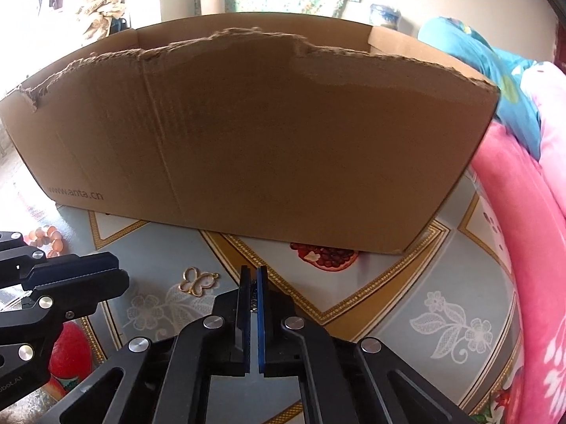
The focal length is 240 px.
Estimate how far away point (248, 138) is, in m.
0.089
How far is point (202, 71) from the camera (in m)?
0.069
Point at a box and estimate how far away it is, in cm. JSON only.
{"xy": [250, 135], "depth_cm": 8.8}
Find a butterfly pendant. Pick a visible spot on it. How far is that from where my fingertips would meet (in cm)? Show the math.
Where the fingertips would meet: at (259, 284), depth ≈ 12.9 cm
Butterfly pendant: at (198, 280), depth ≈ 12.9 cm
Ahead = object depth - fingertip depth = 12.9 - 12.9 = 0.0 cm
Right of the fingertips ≈ -3.4 cm
Down from the fingertips ≈ -0.1 cm
Straight-line distance = sqrt(ahead^2 + right^2 + down^2) = sqrt(0.0^2 + (-3.4)^2 + (-0.1)^2) = 3.4 cm
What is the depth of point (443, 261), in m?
0.120
